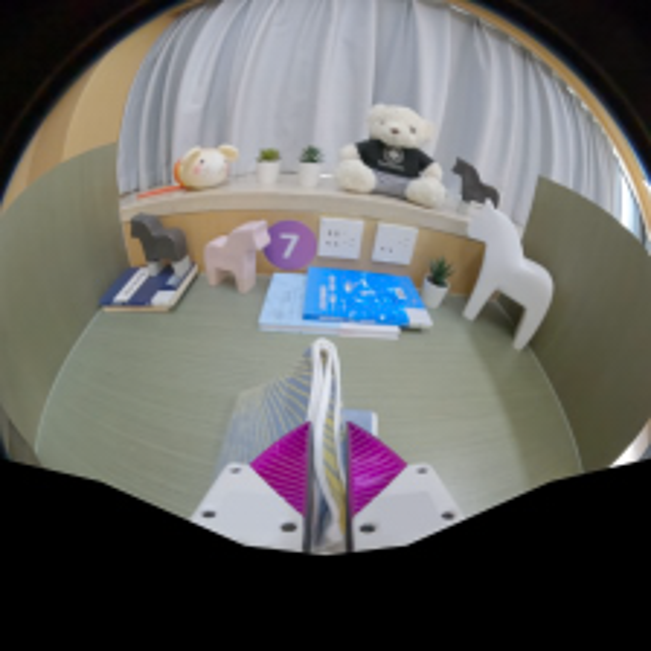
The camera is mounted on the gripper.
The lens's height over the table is 295 mm.
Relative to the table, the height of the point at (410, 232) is 141 mm.
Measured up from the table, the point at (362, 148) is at 305 mm.
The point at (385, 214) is 170 mm above the table.
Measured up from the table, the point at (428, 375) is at 0 mm.
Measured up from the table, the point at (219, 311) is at 0 mm.
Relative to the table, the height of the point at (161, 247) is 108 mm.
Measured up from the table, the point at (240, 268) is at 61 mm.
